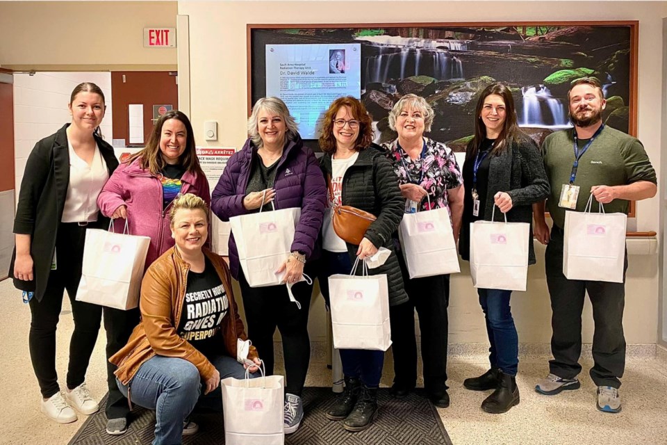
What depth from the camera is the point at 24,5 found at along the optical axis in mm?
4254

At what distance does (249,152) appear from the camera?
2.34 meters

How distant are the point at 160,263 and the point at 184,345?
341 mm

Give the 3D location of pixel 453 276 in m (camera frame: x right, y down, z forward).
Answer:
(0.74, 0.33, 3.17)

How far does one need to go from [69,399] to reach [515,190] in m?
2.39

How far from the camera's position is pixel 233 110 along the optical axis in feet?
9.96

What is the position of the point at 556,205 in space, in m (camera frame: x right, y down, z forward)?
(1.12, -0.09, 2.59)

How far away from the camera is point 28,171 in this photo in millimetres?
2244

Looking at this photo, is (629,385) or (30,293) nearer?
(30,293)

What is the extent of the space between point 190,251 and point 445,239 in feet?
3.68

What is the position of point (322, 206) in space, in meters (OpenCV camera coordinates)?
(-0.05, -0.07, 2.24)

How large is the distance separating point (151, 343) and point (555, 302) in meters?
1.97

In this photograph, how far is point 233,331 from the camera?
2.22 meters

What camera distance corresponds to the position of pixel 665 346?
3.12 metres

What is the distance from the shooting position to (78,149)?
7.70 ft

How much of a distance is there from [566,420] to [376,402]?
899mm

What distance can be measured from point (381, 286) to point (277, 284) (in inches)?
17.3

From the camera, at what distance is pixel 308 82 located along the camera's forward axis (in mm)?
3012

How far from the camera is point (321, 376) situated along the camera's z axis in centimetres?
296

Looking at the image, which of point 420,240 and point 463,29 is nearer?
point 420,240
